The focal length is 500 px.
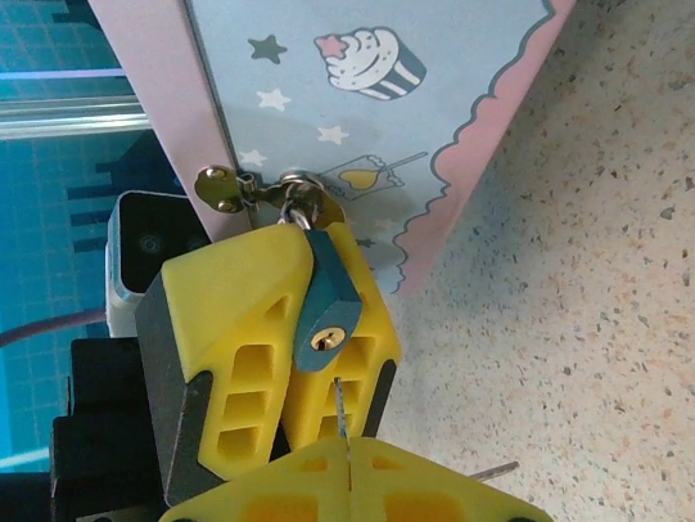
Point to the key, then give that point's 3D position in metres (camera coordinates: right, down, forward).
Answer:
[339, 414], at (-0.002, 0.039, 0.127)

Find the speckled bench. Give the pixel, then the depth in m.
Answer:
(624, 286), 0.153 m

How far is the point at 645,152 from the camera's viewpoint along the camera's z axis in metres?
0.141

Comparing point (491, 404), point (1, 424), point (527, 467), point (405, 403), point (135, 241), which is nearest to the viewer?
point (135, 241)

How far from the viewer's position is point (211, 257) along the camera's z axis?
118 millimetres

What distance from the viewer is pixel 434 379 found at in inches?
11.55

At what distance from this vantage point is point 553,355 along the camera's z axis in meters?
0.190

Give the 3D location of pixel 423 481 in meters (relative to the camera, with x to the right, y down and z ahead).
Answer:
(0.011, 0.032, 0.072)

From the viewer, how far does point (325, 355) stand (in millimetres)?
116

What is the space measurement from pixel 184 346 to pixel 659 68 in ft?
0.455

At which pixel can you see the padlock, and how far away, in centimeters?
[320,301], 10.9 centimeters

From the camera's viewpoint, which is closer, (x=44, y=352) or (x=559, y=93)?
(x=559, y=93)

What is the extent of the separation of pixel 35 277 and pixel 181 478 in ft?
2.488

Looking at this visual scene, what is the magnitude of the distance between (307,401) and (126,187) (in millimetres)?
779

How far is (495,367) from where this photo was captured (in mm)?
230

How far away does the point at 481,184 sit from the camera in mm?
221

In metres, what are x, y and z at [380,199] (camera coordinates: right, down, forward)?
(0.009, -0.016, 0.132)

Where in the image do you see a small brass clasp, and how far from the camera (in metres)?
(224, 185), 0.123 metres

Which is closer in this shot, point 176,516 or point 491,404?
point 176,516

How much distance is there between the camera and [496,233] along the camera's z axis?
8.48 inches

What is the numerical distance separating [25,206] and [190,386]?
0.810 metres

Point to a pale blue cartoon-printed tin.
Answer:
[406,80]
